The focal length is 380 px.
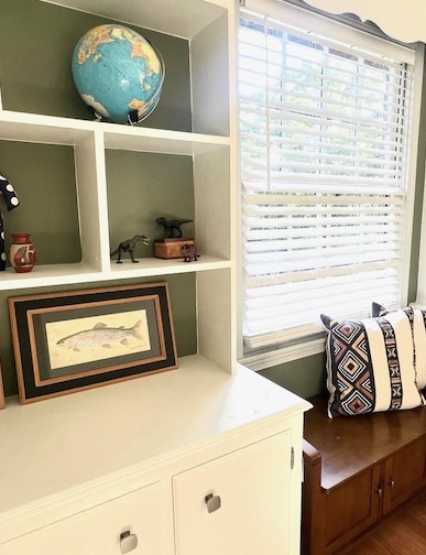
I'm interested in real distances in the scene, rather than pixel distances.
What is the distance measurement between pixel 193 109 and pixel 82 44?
16.7 inches

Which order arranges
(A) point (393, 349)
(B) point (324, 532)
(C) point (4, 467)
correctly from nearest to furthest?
(C) point (4, 467), (B) point (324, 532), (A) point (393, 349)

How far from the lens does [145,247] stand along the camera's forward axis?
4.35 feet

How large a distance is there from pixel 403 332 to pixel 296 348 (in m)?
0.49

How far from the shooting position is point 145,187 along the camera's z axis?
1294 millimetres

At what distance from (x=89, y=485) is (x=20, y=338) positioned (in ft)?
1.60

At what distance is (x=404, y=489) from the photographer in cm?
158

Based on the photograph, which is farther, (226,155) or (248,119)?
(248,119)

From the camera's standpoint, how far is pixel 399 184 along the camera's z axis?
199 cm

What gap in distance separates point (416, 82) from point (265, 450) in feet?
6.46

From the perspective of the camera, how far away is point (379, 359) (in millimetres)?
1649

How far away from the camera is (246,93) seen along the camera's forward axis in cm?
146

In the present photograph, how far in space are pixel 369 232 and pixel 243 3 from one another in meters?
1.20

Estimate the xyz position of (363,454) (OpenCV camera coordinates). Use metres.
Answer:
(0.57, 0.66, 1.45)

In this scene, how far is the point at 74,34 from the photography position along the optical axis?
44.2 inches

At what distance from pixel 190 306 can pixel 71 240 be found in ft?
1.58

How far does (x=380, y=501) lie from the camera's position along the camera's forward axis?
1.49 meters

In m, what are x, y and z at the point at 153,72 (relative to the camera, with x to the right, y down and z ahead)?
(-0.16, -0.56, 1.02)

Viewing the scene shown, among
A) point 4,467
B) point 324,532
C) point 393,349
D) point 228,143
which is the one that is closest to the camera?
point 4,467

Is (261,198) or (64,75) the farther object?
(261,198)

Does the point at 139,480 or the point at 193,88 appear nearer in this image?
the point at 139,480

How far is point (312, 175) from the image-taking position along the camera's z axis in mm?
1682

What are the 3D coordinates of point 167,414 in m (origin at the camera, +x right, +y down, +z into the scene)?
(-0.12, 0.36, 1.07)
